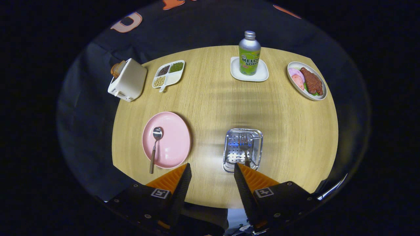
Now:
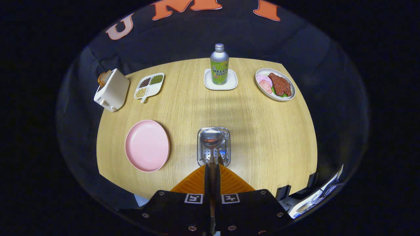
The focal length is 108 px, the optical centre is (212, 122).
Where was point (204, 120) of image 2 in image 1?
[230, 113]
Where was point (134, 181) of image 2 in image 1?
[149, 174]
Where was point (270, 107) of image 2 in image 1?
[302, 105]
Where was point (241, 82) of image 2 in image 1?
[271, 74]
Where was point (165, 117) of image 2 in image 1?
[187, 108]
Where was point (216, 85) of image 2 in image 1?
[244, 75]
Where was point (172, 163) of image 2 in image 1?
[192, 159]
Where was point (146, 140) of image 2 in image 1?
[165, 133]
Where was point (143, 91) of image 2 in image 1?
[162, 80]
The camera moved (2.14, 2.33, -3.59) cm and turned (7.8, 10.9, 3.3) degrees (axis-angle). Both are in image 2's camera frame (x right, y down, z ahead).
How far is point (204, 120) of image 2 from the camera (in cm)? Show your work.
Match in image 1: (230, 113)
Lens distortion: small
With the camera's turn undone = (230, 113) rotated by (-7.8, -10.9, -3.3) degrees = (209, 127)
Parallax in y = 127 − 120 = 7 px, too small to triangulate
Depth ≈ 35.2 cm
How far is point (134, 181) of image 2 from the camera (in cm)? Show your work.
Match in image 1: (149, 174)
Lens distortion: too large to triangulate
Depth ≈ 27.8 cm
